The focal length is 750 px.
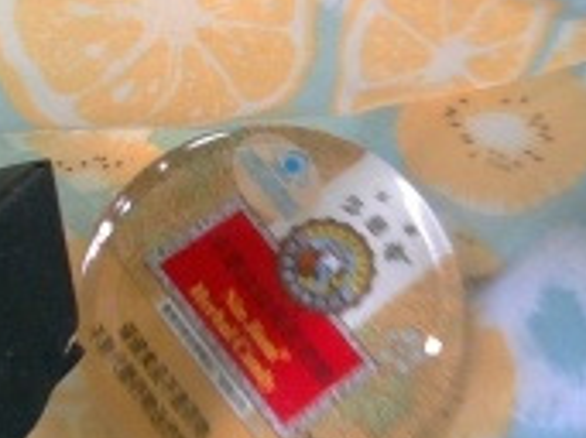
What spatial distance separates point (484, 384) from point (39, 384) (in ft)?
0.293

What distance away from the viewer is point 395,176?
0.148m

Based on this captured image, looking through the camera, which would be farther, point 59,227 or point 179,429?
point 179,429

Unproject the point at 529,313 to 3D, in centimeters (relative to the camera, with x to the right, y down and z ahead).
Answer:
(5.0, 2.0, 15.2)

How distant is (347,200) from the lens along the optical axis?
0.476 feet

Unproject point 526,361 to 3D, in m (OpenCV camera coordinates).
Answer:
(0.048, 0.029, 0.147)

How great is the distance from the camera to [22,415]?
0.086 m

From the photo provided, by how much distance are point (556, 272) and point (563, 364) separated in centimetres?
2.0

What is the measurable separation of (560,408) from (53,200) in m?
0.105

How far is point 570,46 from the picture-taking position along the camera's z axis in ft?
0.613

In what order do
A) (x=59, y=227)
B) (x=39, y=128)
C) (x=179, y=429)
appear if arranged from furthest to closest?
(x=39, y=128) → (x=179, y=429) → (x=59, y=227)

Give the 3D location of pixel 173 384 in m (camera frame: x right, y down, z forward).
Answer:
(-0.020, 0.029, 0.129)

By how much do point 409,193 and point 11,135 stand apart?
0.096 metres

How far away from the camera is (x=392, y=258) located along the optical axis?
0.459 ft

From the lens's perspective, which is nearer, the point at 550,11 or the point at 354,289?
the point at 354,289

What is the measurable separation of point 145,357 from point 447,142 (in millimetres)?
89

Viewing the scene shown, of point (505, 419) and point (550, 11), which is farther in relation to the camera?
point (550, 11)

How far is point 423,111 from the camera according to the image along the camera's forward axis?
0.597ft

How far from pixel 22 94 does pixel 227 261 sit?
0.258 ft

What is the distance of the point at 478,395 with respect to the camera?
0.144 meters

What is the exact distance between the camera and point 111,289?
0.445 ft

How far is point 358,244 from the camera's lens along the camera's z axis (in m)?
0.141

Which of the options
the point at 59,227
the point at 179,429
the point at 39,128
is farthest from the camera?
the point at 39,128
